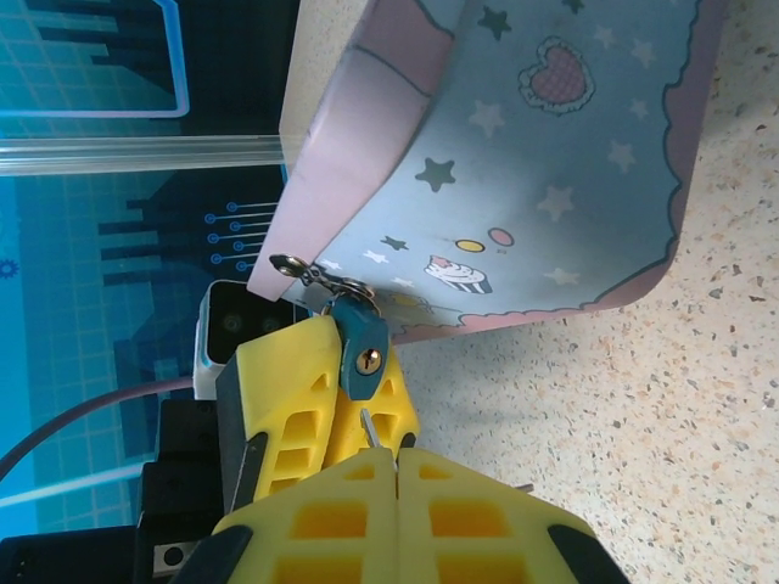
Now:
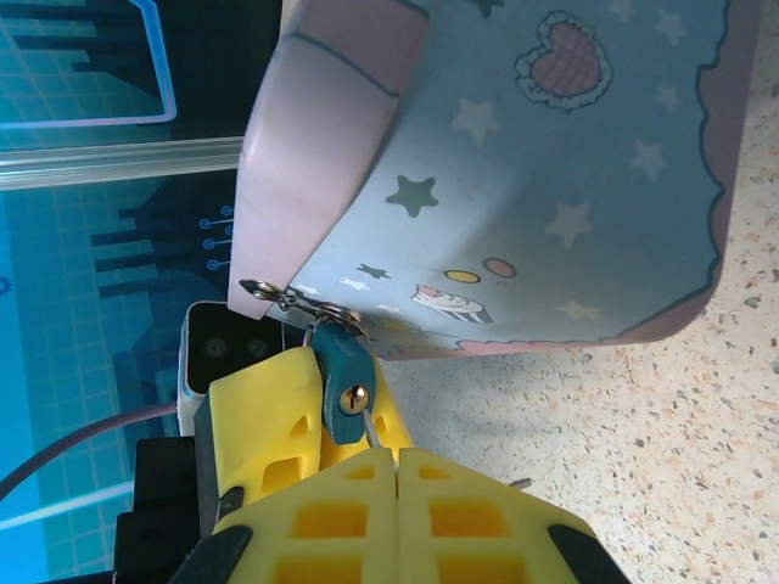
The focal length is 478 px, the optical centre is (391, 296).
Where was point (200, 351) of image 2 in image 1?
[219, 324]
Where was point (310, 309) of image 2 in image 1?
[331, 284]
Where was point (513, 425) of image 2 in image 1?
[502, 413]
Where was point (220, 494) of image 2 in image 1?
[247, 438]
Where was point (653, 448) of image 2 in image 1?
[628, 428]
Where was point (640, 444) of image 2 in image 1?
[617, 425]
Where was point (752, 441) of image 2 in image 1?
[712, 417]
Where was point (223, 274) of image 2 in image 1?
[226, 268]
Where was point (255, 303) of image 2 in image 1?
[277, 280]
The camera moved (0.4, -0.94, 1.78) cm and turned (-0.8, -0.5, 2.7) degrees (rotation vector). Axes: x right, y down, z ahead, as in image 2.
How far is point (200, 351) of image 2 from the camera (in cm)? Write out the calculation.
Same point in image 1: (219, 324)
Lens distortion: small
Corrected for the turn = (219, 324) rotated by (0.8, 0.5, -2.7) degrees = (225, 325)
Disparity in y = 325 - 351 = -26 px
Pixels from centre = 325 - 296 = 29 px
Depth = (focal length · move down - pixels from centre · move ahead) / disparity = (478 · (-0.94) - 29 · 1.78) / (-26) = (-449.32 - 51.62) / (-26) = -500.94 / (-26) = 19.3 cm
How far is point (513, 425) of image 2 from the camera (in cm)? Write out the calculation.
Same point in image 1: (502, 413)
Lens distortion: small
Corrected for the turn = (502, 413) rotated by (0.8, 0.5, -2.7) degrees = (511, 401)
Disparity in y = 401 - 425 = -24 px
Pixels from centre = 401 - 296 = 105 px
Depth = (focal length · move down - pixels from centre · move ahead) / disparity = (478 · (-0.94) - 105 · 1.78) / (-24) = (-449.32 - 186.9) / (-24) = -636.22 / (-24) = 26.5 cm
